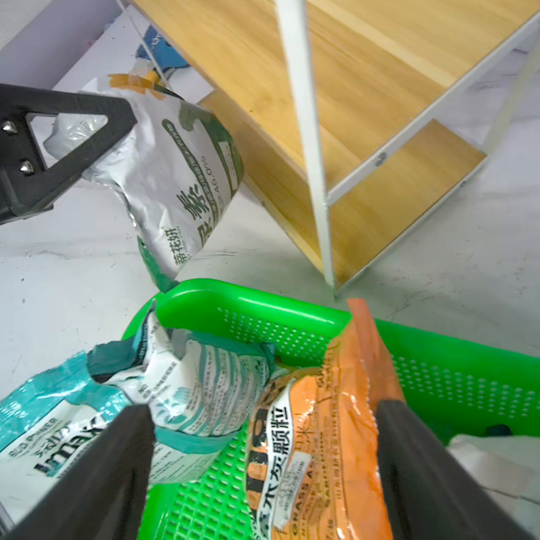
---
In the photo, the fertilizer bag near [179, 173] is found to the left of the gripper.
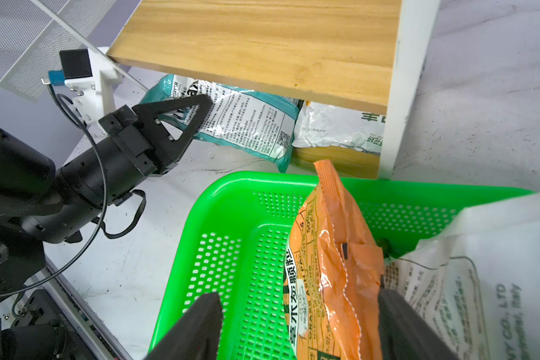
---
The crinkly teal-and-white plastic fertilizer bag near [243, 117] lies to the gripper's left.
